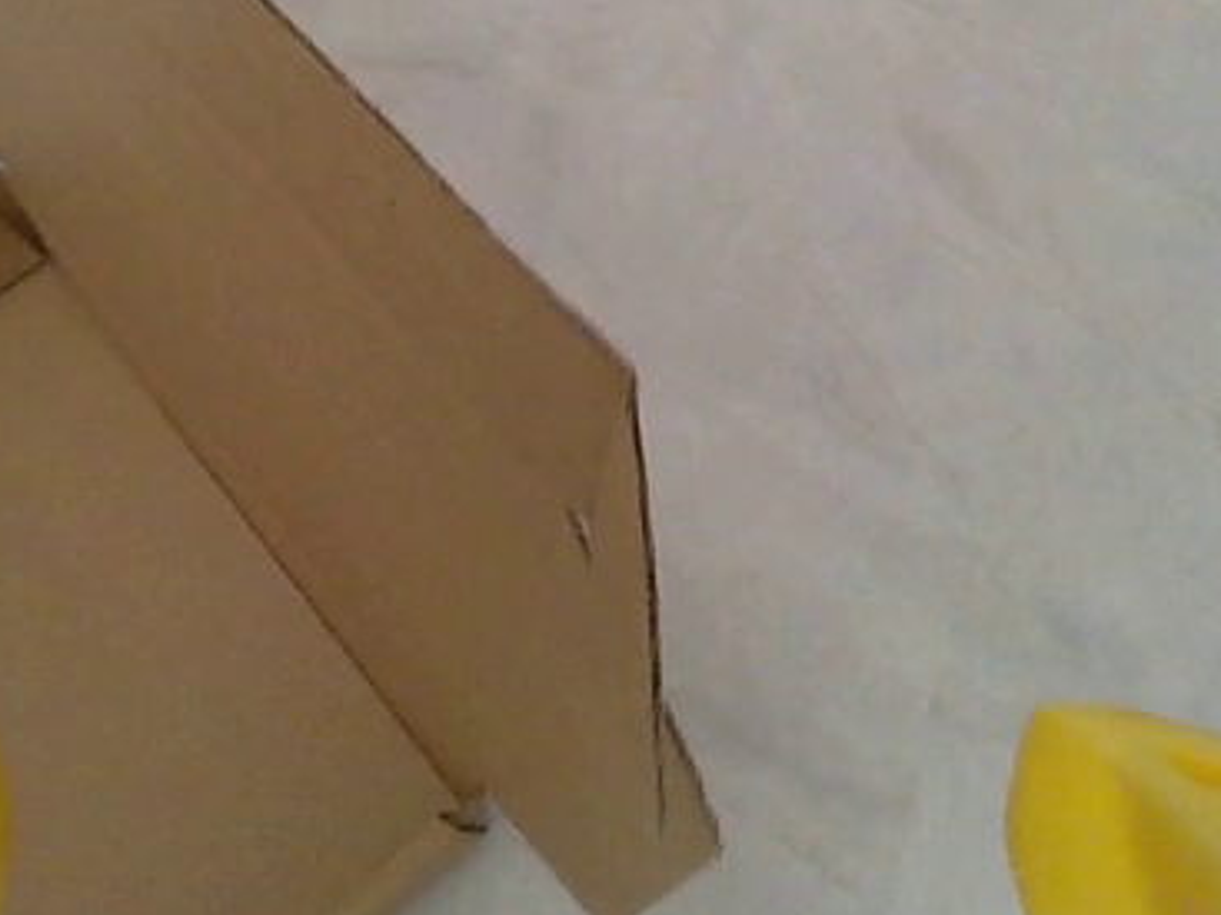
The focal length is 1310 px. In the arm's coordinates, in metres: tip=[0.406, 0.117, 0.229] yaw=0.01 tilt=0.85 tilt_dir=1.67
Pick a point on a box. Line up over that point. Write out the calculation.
Box: pixel (181, 450)
Spot straight below the gripper: (598, 810)
Gap right in the picture: about -0.104 m
Gap up in the picture: about 0.087 m
Picture right, in the arm's axes = (cos(yaw), sin(yaw)) = (cos(0.01), sin(0.01)) = (1.000, 0.010)
Picture up, in the arm's axes = (-sin(yaw), cos(yaw)) = (-0.010, 1.000)
Move = gap right * picture right + gap up * picture up = -0.104 * (1.000, 0.010) + 0.087 * (-0.010, 1.000) = (-0.105, 0.086) m
New position = tip + move = (0.406, 0.117) + (-0.105, 0.086) = (0.301, 0.203) m
Distance to move = sqrt((-0.105)^2 + 0.086^2) = 0.136 m
Already lined up (within 0.02 m)? 0.136 >= 0.02, so no
